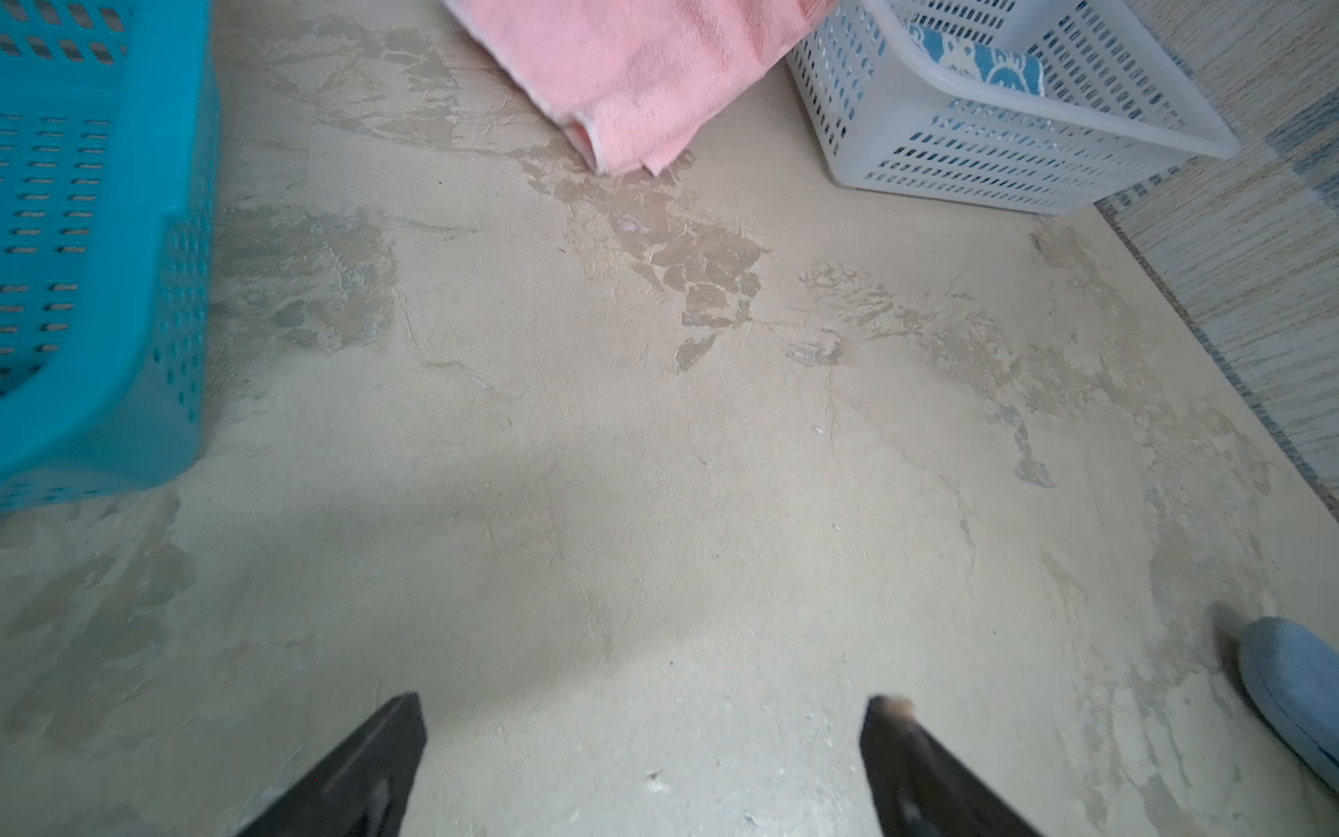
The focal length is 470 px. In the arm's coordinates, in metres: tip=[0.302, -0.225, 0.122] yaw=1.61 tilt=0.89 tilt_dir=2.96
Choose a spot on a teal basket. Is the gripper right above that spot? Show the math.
Teal basket: pixel (114, 294)
Going straight down, the gripper lands at: (566, 644)
Gap right in the picture ≈ -0.116 m
Gap up in the picture ≈ 0.072 m
Picture right, in the arm's axes = (cos(yaw), sin(yaw)) = (cos(1.61), sin(1.61)) = (-0.039, 0.999)
Picture up, in the arm's axes = (-sin(yaw), cos(yaw)) = (-0.999, -0.039)
Move = gap right · picture right + gap up · picture up = -0.116 · (-0.039, 0.999) + 0.072 · (-0.999, -0.039) = (-0.067, -0.119) m
Target = tip + move = (0.302, -0.225) + (-0.067, -0.119) = (0.235, -0.344) m
Distance to move = √((-0.067)² + (-0.119)²) = 0.137 m
Lined up (within 0.02 m)? 0.137 ≥ 0.02, so no
